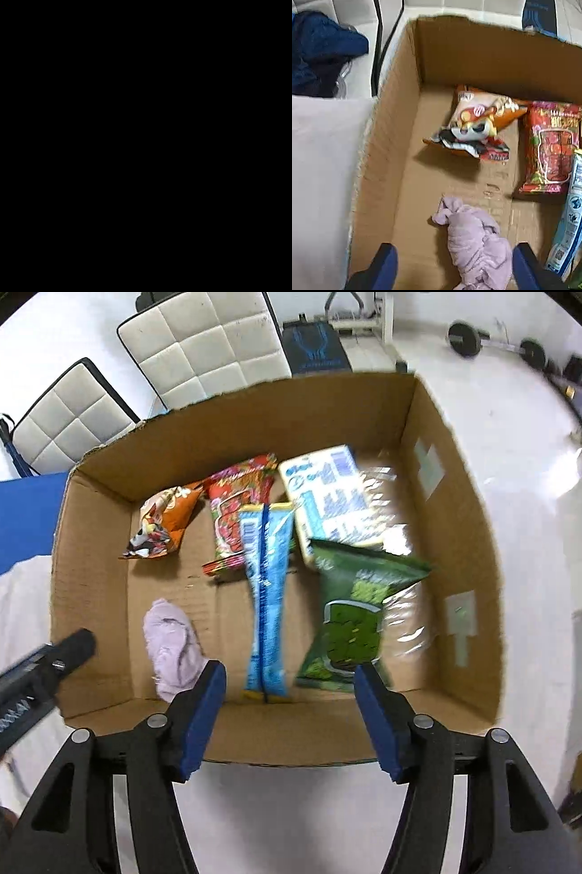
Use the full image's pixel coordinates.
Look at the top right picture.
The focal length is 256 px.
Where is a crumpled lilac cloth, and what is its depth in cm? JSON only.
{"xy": [478, 255], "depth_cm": 19.9}
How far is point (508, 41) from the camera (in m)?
0.202
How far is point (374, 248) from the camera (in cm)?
18.5
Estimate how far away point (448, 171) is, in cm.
26.2
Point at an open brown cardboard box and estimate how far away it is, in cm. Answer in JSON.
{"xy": [393, 156], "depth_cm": 21.6}
